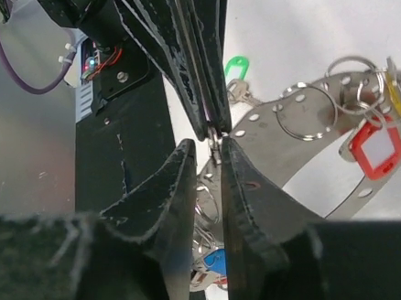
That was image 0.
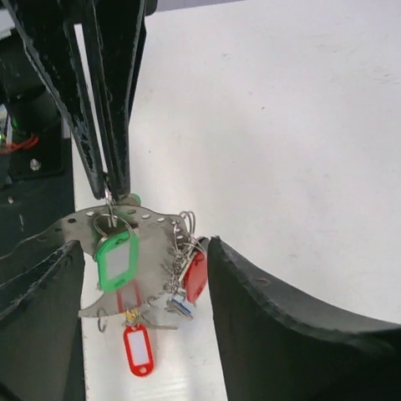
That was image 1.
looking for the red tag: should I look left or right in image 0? right
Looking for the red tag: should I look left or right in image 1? left
